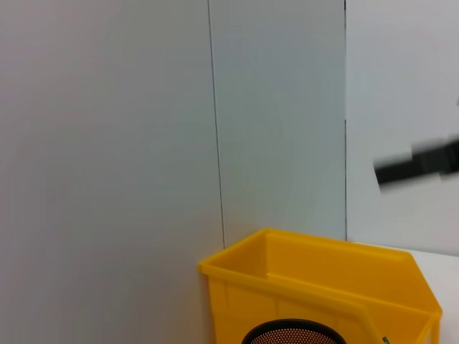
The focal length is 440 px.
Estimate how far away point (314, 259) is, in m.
0.53
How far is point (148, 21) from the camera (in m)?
0.39
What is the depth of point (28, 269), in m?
0.31
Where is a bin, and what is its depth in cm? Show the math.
Pixel: (366, 292)
Endpoints: (209, 286), (428, 286)
Apparent size = 428 − 209 = 219 px
True size ≈ 22.9 cm
Depth = focal length × true size / apparent size = 440 × 22.9 / 219 = 46.0 cm
